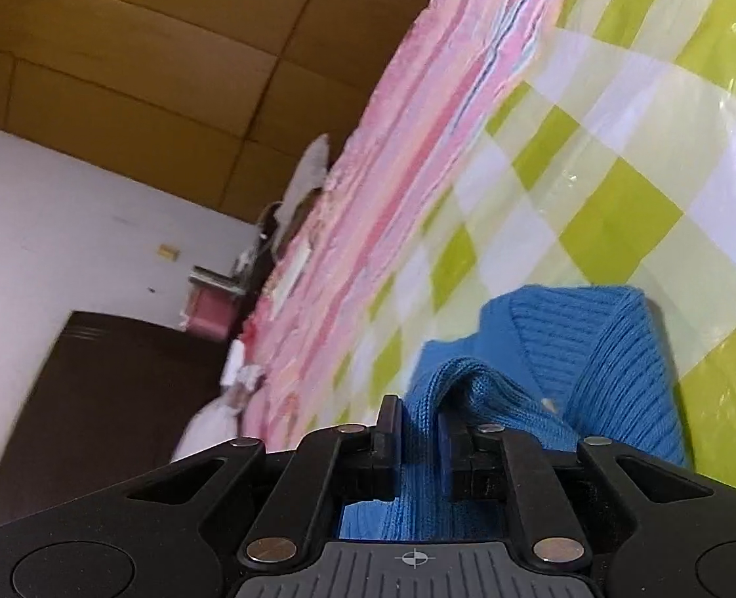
[INFO] the spot at [343, 97] distance to camera: 80.1 in
[INFO] relative depth the spot at [536, 391] wrt the spot at [702, 205]: 1.7 in
[INFO] depth to the spot at [235, 157]: 87.0 in
[INFO] straight-line distance the spot at [343, 97] to the spot at [702, 205]: 81.6 in
[INFO] nearest to cam (the spot at [198, 77]|the spot at [695, 46]): The spot at [695, 46]
[INFO] sensor-to-spot at [504, 302] distance: 9.5 in
[INFO] 3D distance between the spot at [536, 391] and the spot at [695, 46]: 7.2 in
